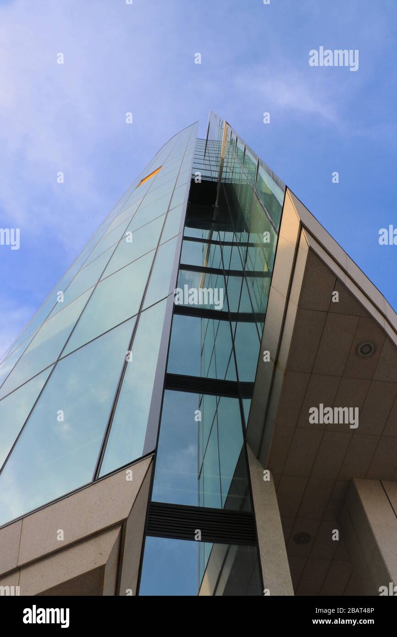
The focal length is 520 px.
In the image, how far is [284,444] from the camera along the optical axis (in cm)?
878

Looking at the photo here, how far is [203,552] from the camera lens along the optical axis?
7188 mm

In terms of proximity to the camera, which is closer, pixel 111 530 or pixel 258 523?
pixel 111 530

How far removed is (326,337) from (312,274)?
1.11 m

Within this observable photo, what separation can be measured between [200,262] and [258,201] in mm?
5886

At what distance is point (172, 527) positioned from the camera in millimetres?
7328

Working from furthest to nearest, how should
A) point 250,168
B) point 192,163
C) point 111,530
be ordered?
point 192,163 > point 250,168 > point 111,530

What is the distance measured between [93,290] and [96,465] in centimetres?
725

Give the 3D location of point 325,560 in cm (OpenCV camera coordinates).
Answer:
(260, 495, 1069)

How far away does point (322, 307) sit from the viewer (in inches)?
280

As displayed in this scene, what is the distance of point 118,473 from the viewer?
6438 millimetres

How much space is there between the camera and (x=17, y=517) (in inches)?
268

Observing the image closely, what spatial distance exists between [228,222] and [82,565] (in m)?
13.1

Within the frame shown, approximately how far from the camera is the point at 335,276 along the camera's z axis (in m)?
6.82

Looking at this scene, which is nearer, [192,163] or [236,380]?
[236,380]

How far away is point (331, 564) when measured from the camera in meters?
10.8

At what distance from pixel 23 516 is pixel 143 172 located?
29.0 meters

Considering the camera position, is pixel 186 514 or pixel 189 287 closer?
pixel 186 514

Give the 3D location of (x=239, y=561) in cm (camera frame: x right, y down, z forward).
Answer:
(59, 349, 751)

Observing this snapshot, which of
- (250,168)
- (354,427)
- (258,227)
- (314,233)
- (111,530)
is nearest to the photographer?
(111,530)

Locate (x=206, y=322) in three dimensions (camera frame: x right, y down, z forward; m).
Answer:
(0.19, 0.10, 12.56)

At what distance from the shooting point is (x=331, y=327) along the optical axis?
24.0ft
